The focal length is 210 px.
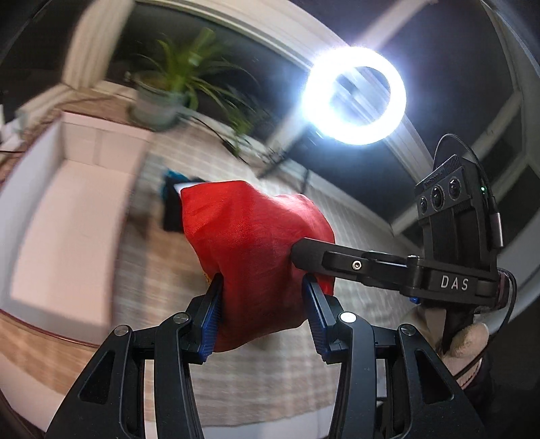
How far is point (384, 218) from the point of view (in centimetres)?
105.5

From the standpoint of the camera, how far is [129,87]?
44.0 cm

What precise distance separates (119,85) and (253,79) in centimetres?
43.2

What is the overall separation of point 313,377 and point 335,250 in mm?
301

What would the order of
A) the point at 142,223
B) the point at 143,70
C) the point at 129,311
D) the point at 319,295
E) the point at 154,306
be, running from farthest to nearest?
the point at 143,70 > the point at 142,223 > the point at 154,306 > the point at 129,311 > the point at 319,295

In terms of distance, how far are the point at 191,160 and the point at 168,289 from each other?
309 mm

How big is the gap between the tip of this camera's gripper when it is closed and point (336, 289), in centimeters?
39.0

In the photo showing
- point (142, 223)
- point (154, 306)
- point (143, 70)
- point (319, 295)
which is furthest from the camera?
point (143, 70)

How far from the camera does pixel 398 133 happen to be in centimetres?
58.5

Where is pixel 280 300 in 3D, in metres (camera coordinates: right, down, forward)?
(0.009, 0.046, 0.120)

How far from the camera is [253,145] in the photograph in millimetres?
649

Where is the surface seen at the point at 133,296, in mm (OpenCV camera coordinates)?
(-170, 92, 216)

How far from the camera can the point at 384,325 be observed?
0.49 meters

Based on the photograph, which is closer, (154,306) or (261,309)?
(261,309)

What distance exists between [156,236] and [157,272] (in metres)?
0.06

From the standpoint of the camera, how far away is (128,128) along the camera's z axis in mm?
250

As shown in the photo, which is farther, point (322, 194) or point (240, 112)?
point (322, 194)

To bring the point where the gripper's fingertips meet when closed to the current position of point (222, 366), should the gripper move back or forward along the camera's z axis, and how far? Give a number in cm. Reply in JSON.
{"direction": "forward", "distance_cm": 9.5}

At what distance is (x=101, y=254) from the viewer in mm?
212

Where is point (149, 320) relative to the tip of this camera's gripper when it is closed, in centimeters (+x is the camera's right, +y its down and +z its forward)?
(-14.6, 8.6, 8.1)

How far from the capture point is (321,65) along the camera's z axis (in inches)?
13.43

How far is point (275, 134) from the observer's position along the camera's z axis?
641mm

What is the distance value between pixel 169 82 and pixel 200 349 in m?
0.54

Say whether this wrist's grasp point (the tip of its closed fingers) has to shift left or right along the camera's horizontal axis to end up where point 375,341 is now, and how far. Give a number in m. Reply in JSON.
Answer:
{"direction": "right", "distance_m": 0.043}

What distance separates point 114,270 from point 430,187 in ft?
1.22

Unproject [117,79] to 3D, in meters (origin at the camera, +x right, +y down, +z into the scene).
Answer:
(-0.472, -0.462, 0.408)
